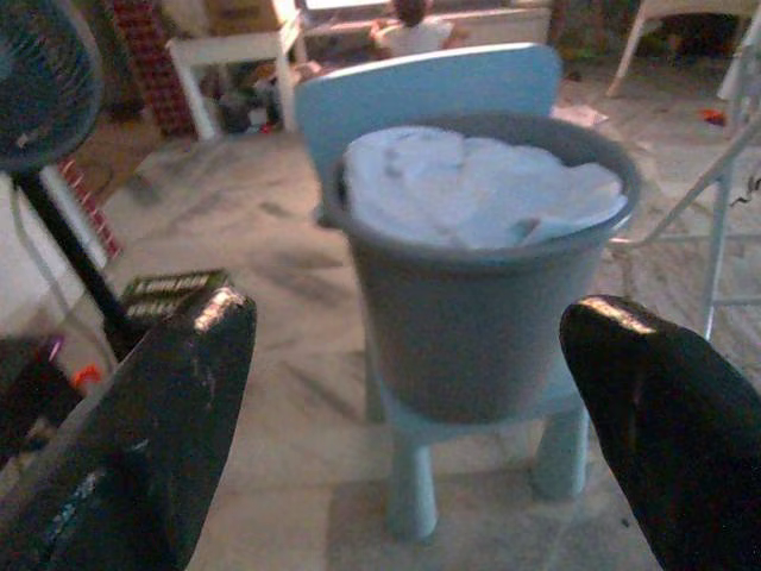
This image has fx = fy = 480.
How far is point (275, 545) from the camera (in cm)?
81.6
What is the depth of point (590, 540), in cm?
78.8
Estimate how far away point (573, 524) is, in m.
0.808
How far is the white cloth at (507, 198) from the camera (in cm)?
45.4
